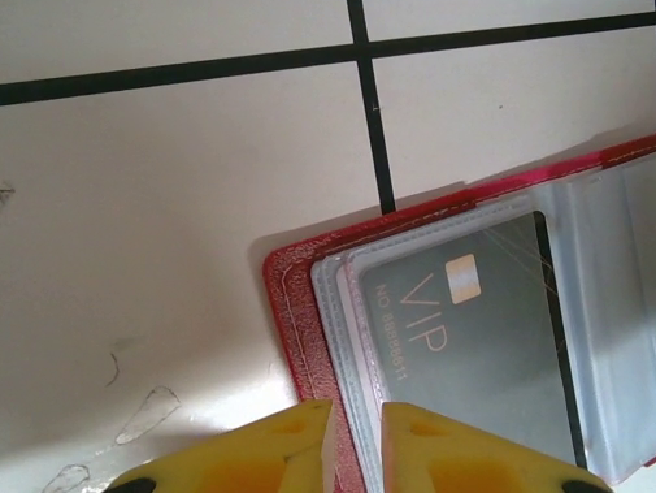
- How far forward, along the gripper's axis, is the dark credit card @ (464, 312) from the tips of the jaws in cm? Return JSON.
- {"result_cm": 4.1}
- How far do I need to slide sideways to line up with the dark credit card @ (464, 312) in cm? Return JSON. Positive means left.
- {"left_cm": -2.7}
